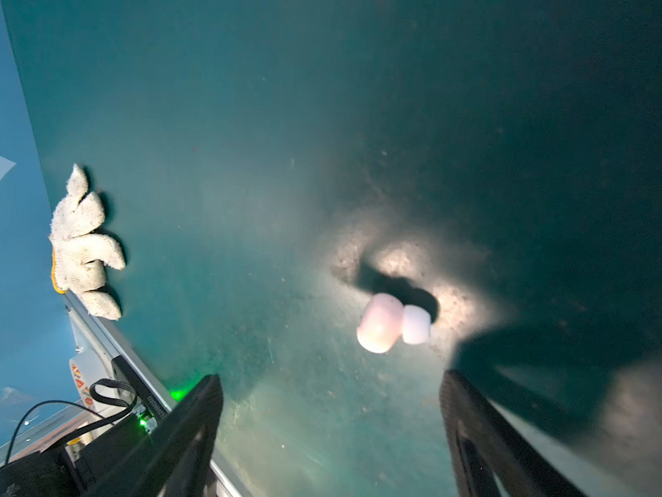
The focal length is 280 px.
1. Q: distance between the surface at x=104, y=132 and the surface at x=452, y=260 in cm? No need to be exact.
Somewhere around 27 centimeters.
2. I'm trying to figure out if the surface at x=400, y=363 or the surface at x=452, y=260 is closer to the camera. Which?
The nearer one is the surface at x=452, y=260.
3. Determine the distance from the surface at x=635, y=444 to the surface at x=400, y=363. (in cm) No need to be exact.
Straight line: 6 centimeters.
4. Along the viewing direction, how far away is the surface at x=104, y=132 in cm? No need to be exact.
It's about 21 centimeters away.
